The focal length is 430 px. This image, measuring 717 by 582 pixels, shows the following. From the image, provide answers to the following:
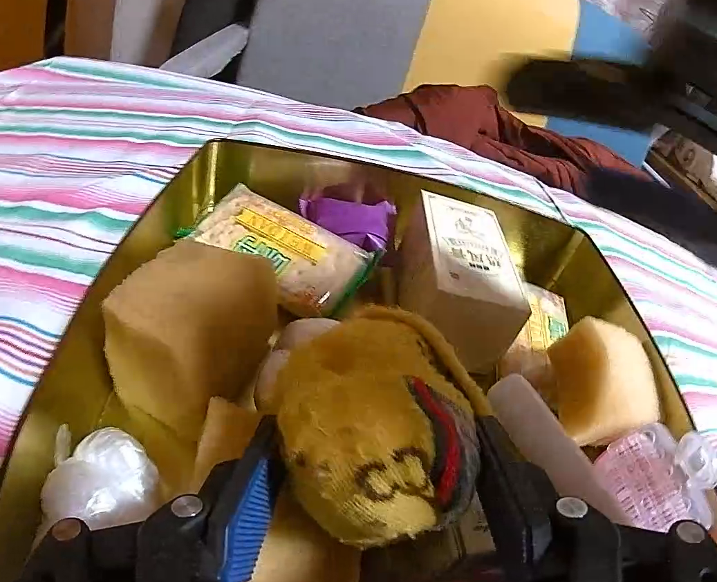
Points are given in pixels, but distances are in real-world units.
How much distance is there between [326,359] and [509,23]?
1.031 metres

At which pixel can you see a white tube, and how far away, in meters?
(540, 437), 0.137 meters

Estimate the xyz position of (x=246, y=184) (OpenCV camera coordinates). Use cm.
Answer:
(-7.3, -6.9, 26.4)

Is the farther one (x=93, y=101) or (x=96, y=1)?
(x=96, y=1)

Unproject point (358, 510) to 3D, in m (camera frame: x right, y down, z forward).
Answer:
(0.000, 0.043, 0.075)

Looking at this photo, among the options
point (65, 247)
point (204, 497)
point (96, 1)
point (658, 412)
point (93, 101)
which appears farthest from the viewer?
point (96, 1)

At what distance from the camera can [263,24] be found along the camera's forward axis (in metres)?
0.804

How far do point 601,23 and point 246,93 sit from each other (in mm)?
985

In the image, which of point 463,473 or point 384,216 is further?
point 384,216

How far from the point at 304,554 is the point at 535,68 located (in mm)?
141

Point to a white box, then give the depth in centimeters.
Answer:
(471, 277), 19.6 centimeters

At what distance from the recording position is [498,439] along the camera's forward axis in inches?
3.62

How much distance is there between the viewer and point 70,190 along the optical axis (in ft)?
0.825

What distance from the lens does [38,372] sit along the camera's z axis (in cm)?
15.4

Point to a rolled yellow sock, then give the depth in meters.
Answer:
(360, 402), 0.088 meters

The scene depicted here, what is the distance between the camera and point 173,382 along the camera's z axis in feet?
0.437

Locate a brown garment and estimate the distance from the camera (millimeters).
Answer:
[478, 118], 585 millimeters

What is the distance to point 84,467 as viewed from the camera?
10.1cm

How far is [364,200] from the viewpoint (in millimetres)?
276

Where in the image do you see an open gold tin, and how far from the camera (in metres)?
(616, 284), 0.237 metres

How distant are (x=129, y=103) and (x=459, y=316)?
40.3 centimetres

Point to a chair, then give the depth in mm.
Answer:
[388,1], 790 mm

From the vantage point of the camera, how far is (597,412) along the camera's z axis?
159 mm
